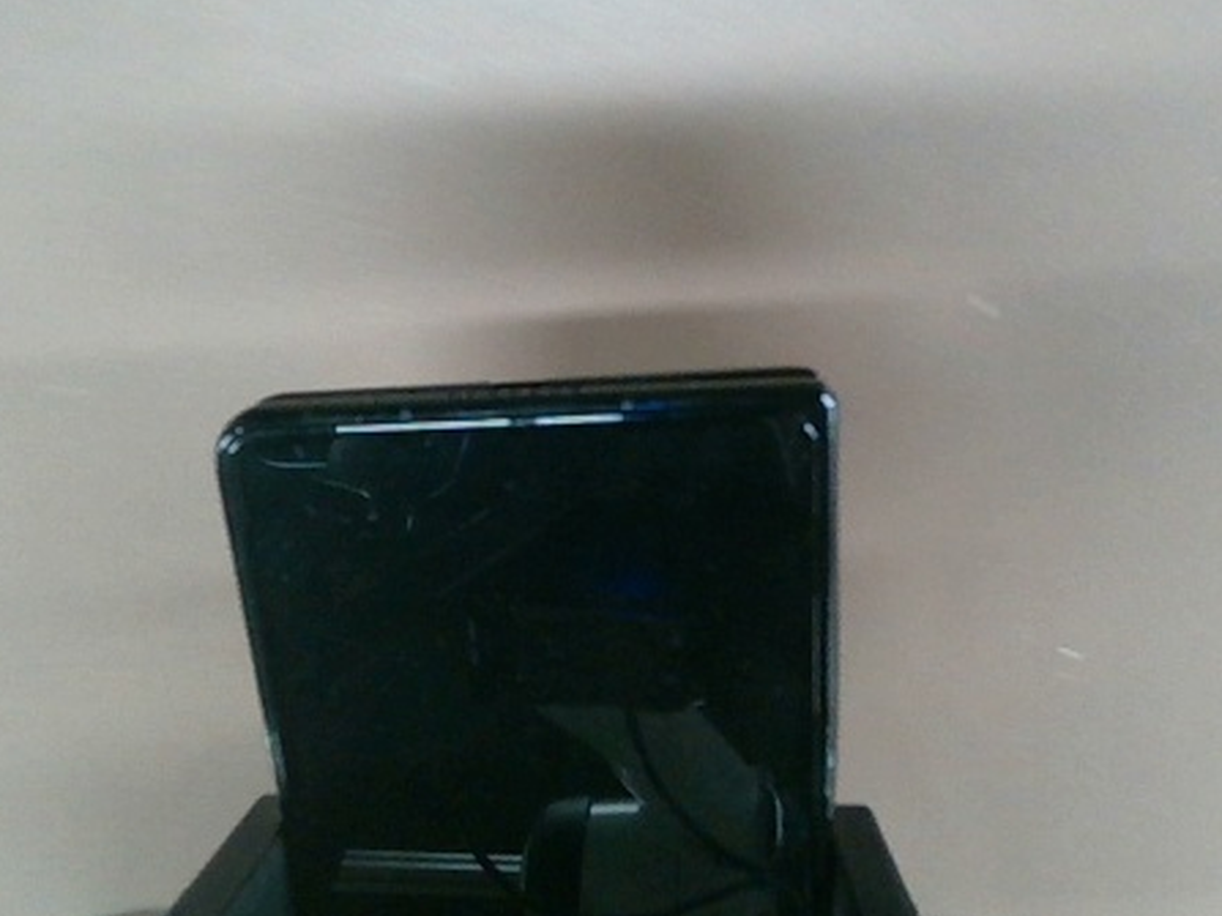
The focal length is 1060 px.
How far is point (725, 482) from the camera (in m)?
0.119
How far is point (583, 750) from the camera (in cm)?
12.9
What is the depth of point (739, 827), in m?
0.131
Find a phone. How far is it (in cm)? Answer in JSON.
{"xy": [531, 602], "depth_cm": 12.4}
